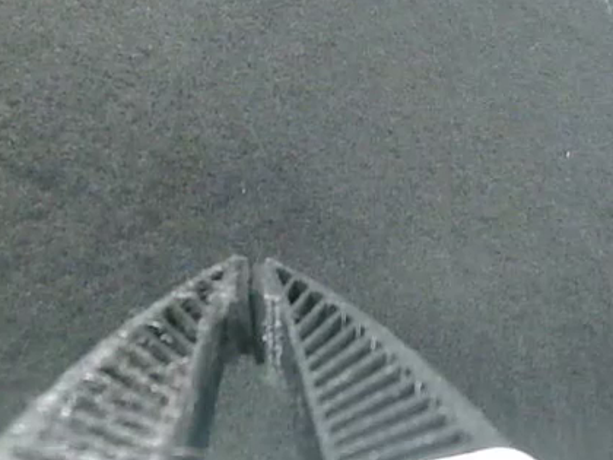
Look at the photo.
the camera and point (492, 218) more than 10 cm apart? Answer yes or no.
Yes.
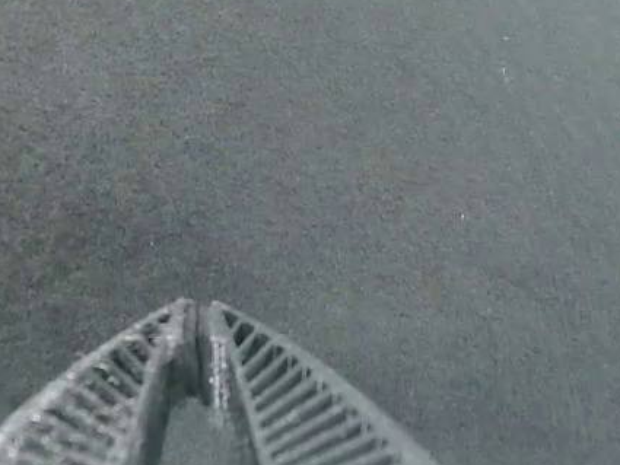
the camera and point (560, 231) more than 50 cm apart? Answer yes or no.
No.
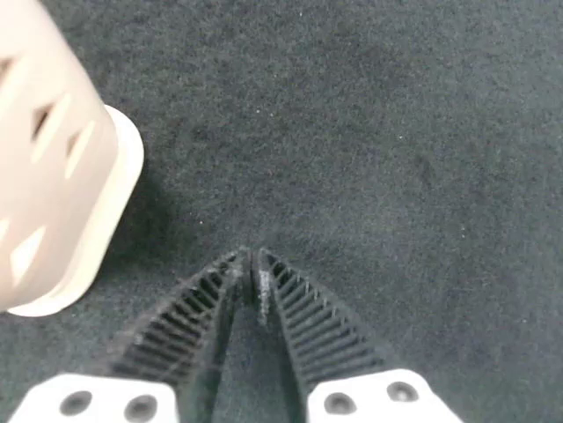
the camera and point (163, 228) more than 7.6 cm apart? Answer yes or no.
Yes.
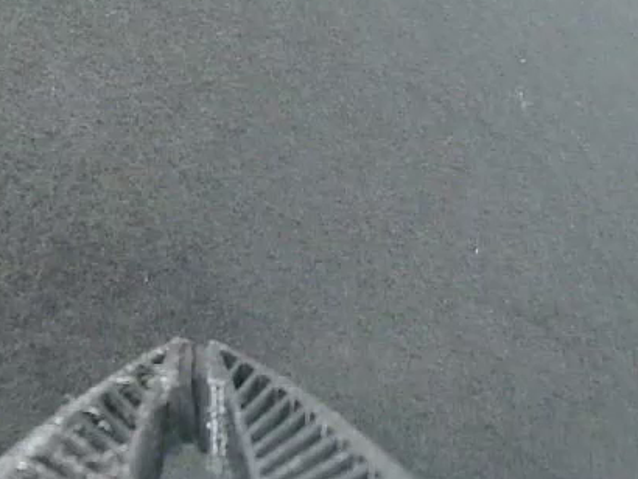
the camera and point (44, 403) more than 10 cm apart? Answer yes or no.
Yes.
